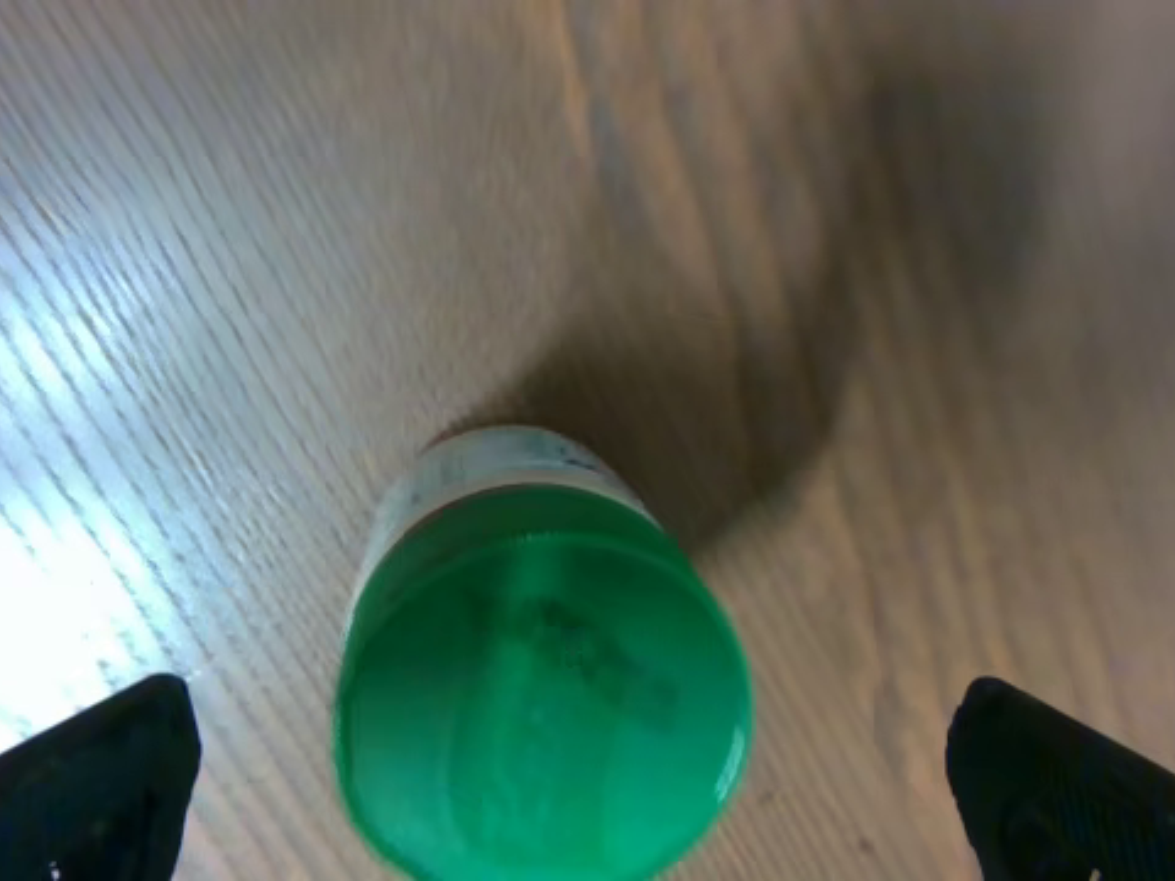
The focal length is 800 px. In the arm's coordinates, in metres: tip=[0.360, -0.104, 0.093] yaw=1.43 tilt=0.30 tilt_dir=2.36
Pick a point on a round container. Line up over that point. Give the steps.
Round container: at (542, 735)
Going straight down, the gripper lands at: (532, 637)
Gap right in the picture ≈ 0.001 m
Gap up in the picture ≈ -0.016 m
Picture right, in the arm's axes = (cos(yaw), sin(yaw)) = (cos(1.43), sin(1.43)) = (0.140, 0.990)
Picture up, in the arm's axes = (-sin(yaw), cos(yaw)) = (-0.990, 0.140)
Move = gap right * picture right + gap up * picture up = 0.001 * (0.140, 0.990) + (-0.016) * (-0.990, 0.140) = (0.016, -0.001) m
New position = tip + move = (0.360, -0.104) + (0.016, -0.001) = (0.376, -0.105) m
Distance to move = sqrt(0.016^2 + (-0.001)^2) = 0.016 m
Lined up to begin with (within 0.02 m)? 0.016 < 0.02, so yes
